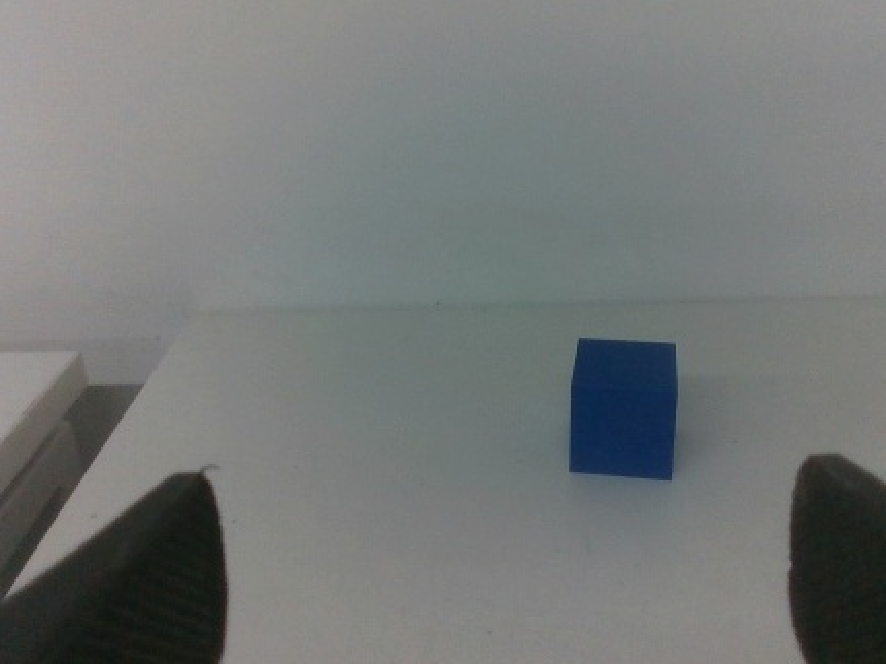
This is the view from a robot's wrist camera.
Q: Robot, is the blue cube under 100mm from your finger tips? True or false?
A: false
